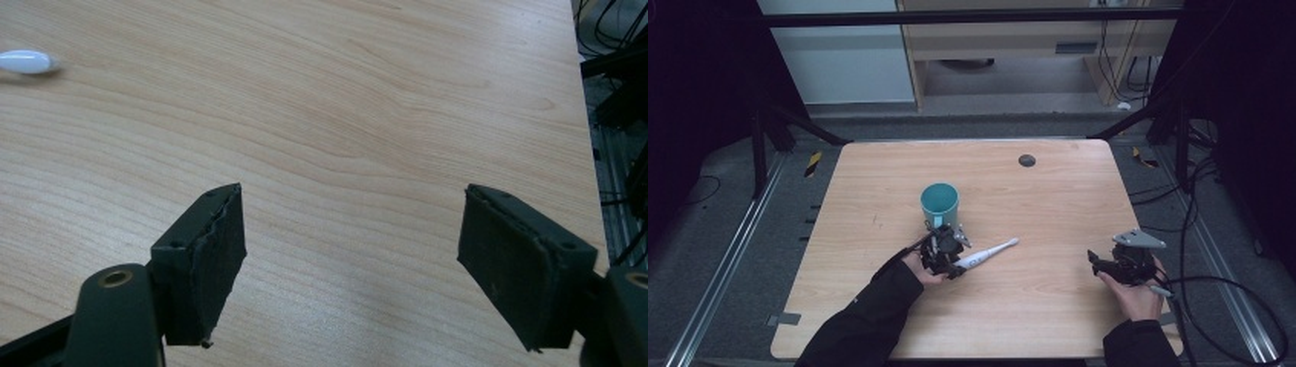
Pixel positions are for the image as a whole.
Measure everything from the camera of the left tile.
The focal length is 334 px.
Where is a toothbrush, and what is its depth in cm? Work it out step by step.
Location: (26, 62)
Endpoints: (30, 49), (30, 73)
Size in pixels = 73 - 49 = 24 px
True size ≈ 1.3 cm
Distance from the camera = focal length · true size / size in pixels = 334 · 1.3 / 24 = 18.1 cm
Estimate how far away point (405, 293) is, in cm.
13.8
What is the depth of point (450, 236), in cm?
15.4
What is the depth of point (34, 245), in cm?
13.4
